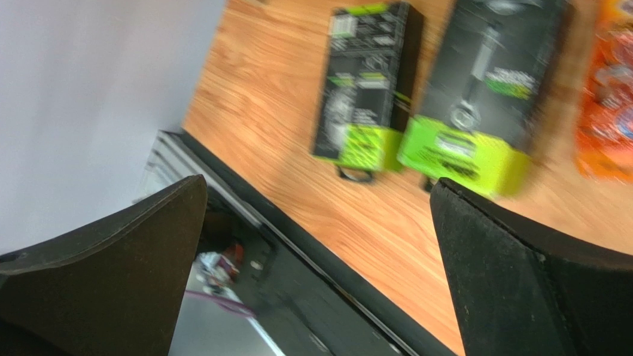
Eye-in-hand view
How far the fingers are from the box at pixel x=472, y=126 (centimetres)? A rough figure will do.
24 cm
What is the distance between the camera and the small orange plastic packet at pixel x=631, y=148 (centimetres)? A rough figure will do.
29 cm
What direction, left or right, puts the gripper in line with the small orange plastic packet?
right
